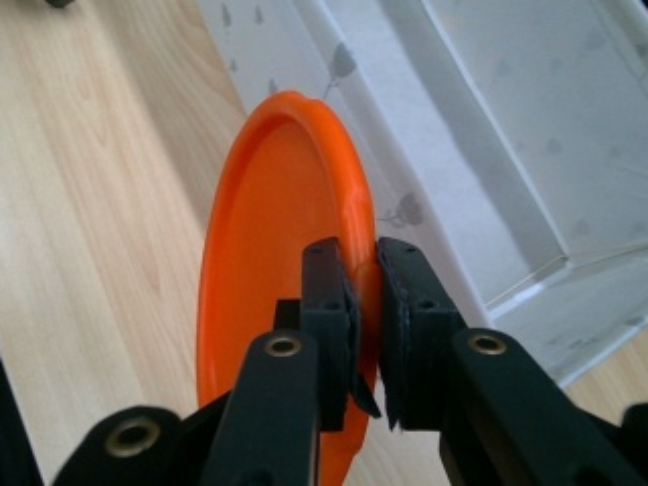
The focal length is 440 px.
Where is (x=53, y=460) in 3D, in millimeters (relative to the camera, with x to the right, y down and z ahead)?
(-199, 160, 321)

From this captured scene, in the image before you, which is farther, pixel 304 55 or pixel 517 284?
pixel 517 284

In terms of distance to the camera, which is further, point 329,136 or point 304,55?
point 304,55

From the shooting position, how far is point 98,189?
1.252ft

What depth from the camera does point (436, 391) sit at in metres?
0.081

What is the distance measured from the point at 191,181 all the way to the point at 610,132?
392mm

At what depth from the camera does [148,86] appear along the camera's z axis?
41.9 cm

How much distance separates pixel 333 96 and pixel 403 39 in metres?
0.293

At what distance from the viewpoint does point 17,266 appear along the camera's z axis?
13.75 inches

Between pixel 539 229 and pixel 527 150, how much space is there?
0.089m

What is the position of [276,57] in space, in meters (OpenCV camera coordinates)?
(-0.035, -0.136, 0.322)

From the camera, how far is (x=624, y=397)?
450mm

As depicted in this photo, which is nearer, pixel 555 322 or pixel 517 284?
pixel 555 322

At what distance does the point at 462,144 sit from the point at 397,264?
43.3 cm

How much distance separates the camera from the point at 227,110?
433 mm

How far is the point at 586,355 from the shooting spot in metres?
0.252

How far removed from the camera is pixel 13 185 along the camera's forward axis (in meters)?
0.365
